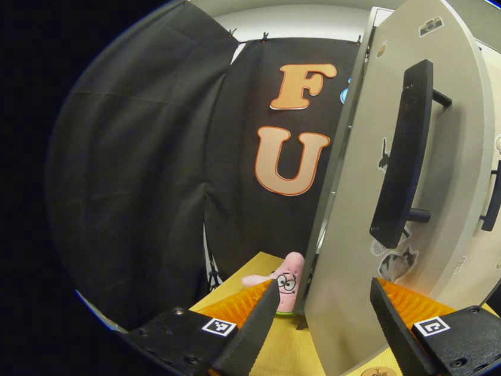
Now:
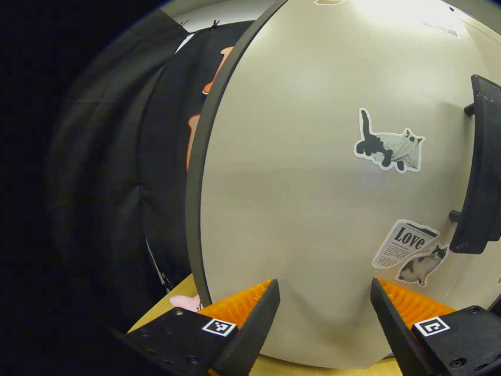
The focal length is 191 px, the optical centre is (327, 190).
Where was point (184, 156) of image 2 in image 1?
[252, 161]
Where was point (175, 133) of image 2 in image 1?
[241, 138]
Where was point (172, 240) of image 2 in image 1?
[229, 231]
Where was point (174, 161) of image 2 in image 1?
[240, 163]
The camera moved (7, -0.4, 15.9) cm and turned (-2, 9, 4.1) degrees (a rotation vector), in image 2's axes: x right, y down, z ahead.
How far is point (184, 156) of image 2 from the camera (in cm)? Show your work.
Same point in image 1: (252, 161)
Lens distortion: too large to triangulate
Depth ≈ 54.7 cm
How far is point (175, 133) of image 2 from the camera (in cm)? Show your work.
Same point in image 1: (241, 138)
Lens distortion: too large to triangulate
Depth ≈ 53.0 cm
